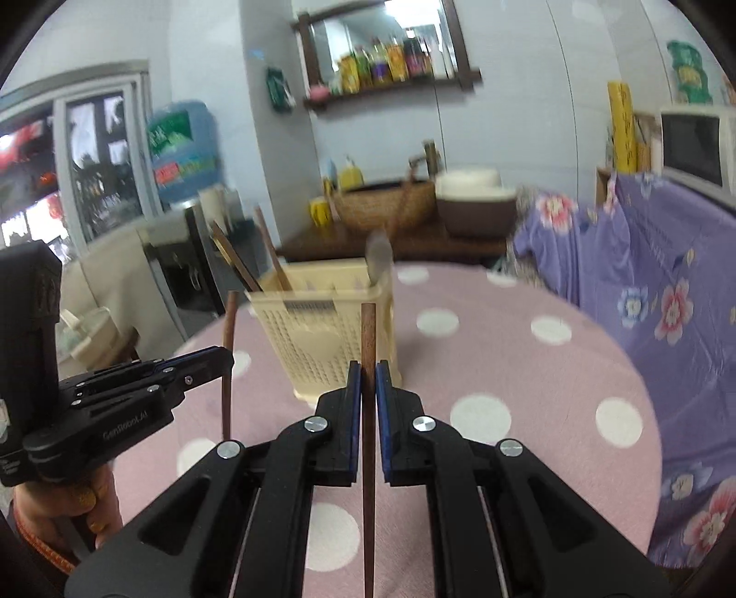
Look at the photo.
Work out whether the spoon near (379,257) or the point at (435,112) is the more distant one.
(1) the spoon near (379,257)
(2) the point at (435,112)
-> 2
Estimate depth: the point at (305,395).
(1) 19 inches
(2) 38 inches
(3) 27 inches
(4) 13 inches
-> 4
Is the point at (420,270) nearer to the point the photo was taken from than the point at (279,369)?
(1) Yes
(2) No
-> 2
Is the point at (155,475) more remote from the camera than the point at (269,451)?
(1) Yes
(2) No
-> 1
How far away from the viewer does the point at (473,182) sit?
(1) 13 inches
(2) 25 inches
-> 2
Estimate the distance that separates the spoon near (379,257) and the point at (279,369).
(1) 10 inches
(2) 15 inches
-> 1
How far do you reckon the point at (269,451) is from the point at (155,475)?
(1) 14 inches
(2) 27 inches
-> 1
